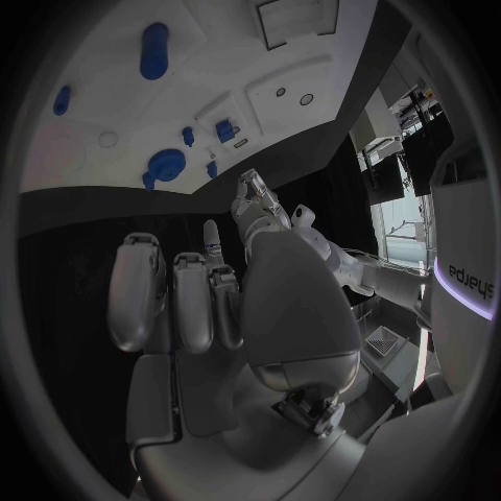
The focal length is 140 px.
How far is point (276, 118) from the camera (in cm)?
18.2
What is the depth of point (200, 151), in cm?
21.0
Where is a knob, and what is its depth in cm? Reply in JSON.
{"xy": [166, 163], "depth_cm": 17.3}
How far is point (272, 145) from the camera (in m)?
0.279
